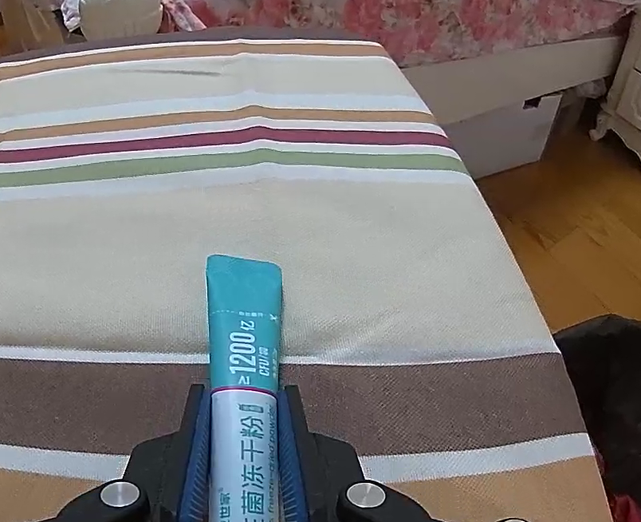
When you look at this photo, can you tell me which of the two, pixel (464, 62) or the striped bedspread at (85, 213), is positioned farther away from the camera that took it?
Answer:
Looking at pixel (464, 62) and the striped bedspread at (85, 213), the one further back is pixel (464, 62).
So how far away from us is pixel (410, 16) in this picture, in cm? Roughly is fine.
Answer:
Seen from the camera, pixel (410, 16) lies at a depth of 74 cm.
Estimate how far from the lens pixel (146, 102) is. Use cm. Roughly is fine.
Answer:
The camera is separated from pixel (146, 102) by 24 cm.
